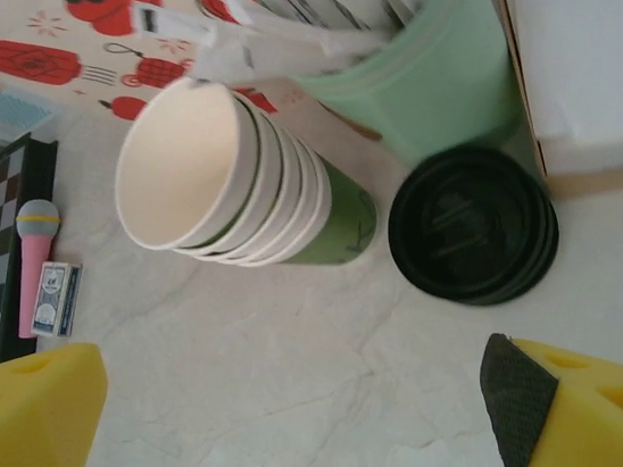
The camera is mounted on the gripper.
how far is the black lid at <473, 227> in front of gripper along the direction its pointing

7 in.

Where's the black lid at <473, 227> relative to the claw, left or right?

Right.

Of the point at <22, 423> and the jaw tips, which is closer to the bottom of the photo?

The point at <22, 423>.

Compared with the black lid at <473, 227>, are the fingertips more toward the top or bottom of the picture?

Bottom.

